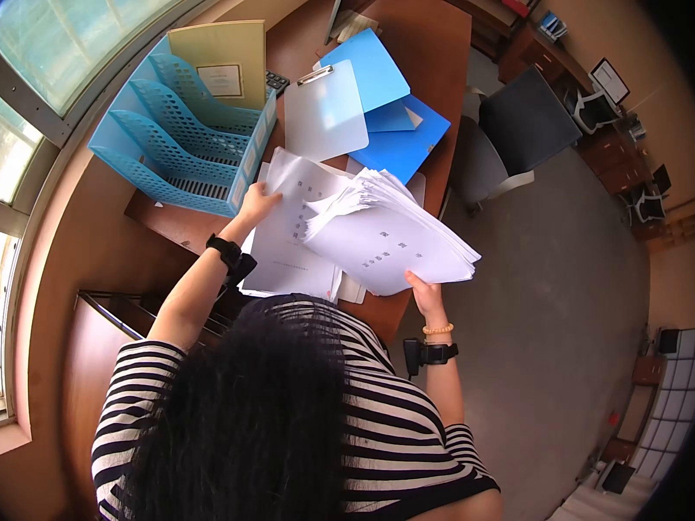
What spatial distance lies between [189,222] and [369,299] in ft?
1.617

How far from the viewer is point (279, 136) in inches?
25.51

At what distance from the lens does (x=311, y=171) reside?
1.897 ft

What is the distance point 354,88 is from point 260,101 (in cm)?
24.1

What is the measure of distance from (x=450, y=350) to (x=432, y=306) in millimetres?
90

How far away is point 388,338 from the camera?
64.3 cm

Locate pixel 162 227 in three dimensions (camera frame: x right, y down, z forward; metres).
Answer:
(-0.476, -0.087, 0.563)

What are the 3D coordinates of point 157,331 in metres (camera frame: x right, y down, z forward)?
(-0.232, 0.089, 0.258)

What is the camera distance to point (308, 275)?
1.939 ft

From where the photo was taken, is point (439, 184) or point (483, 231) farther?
point (483, 231)

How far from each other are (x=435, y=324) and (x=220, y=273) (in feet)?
1.233

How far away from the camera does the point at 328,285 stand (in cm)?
59.3

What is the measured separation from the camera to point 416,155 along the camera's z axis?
2.136 ft

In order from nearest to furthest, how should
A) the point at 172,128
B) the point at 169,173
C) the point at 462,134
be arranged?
the point at 172,128
the point at 169,173
the point at 462,134

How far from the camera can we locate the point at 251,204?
1.444ft

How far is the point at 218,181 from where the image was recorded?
0.599m

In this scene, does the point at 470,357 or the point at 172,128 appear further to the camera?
the point at 470,357

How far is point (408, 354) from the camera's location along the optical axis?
0.470 m

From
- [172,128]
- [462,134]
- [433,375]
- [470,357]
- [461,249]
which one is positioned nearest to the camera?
[461,249]

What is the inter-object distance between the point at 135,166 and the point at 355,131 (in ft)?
1.583

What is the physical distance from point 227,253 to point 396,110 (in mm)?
601

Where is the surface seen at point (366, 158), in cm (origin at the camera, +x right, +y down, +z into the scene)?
(5.2, -25.7, 64.0)

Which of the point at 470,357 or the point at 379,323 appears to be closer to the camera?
the point at 379,323
